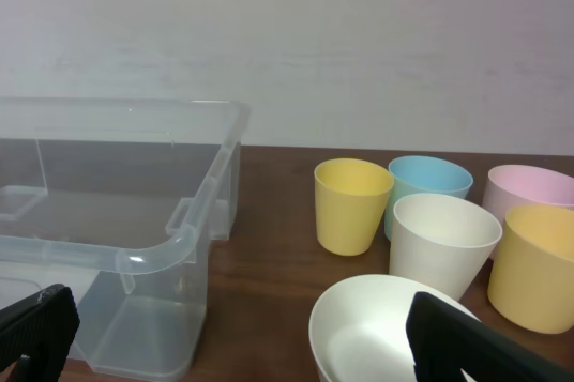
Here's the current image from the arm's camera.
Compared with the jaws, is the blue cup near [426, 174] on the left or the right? right
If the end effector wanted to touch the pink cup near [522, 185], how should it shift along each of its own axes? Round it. 27 centimetres right, 6 centimetres down, 23 centimetres forward
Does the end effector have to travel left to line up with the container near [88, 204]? yes
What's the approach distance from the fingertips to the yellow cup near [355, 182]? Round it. 26 centimetres
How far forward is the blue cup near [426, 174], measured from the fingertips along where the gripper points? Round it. 27 centimetres
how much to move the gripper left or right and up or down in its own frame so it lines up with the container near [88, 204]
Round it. 19 centimetres left, 13 centimetres down
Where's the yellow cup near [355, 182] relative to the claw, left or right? right
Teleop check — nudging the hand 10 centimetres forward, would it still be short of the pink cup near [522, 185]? yes
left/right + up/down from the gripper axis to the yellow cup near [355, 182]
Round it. 12 centimetres right, 7 centimetres down
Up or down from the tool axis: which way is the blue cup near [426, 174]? down
